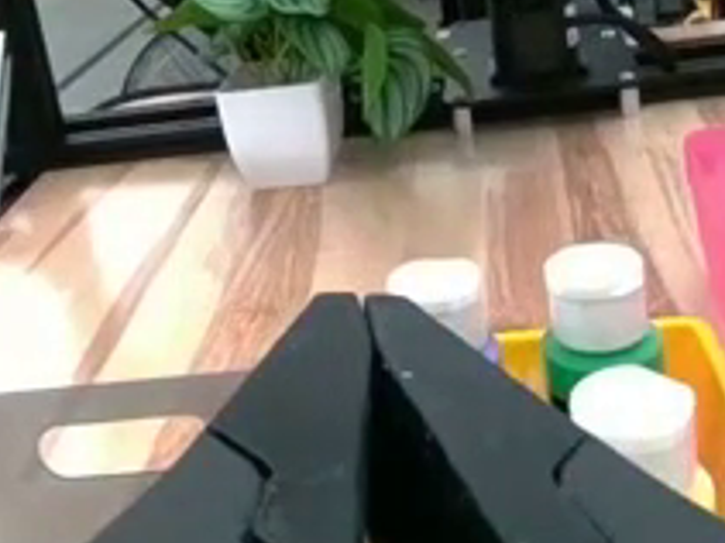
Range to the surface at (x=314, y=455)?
0.073 m

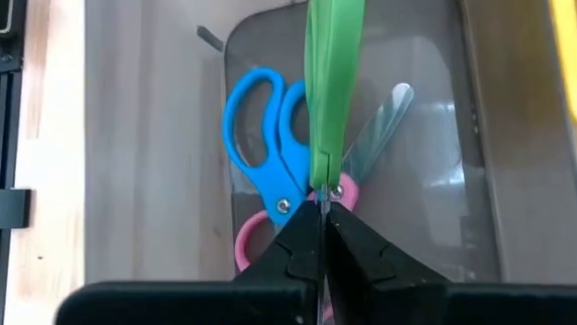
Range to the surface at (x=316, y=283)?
0.060 m

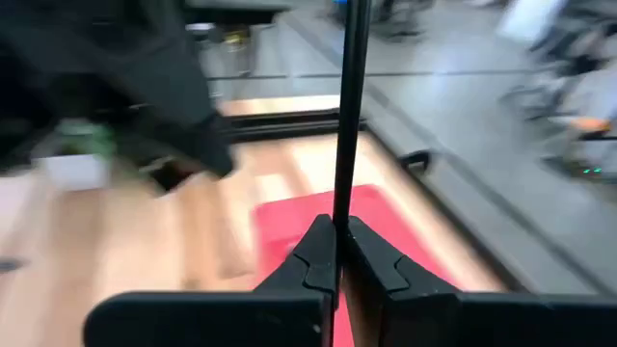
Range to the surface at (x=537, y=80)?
3.796 m

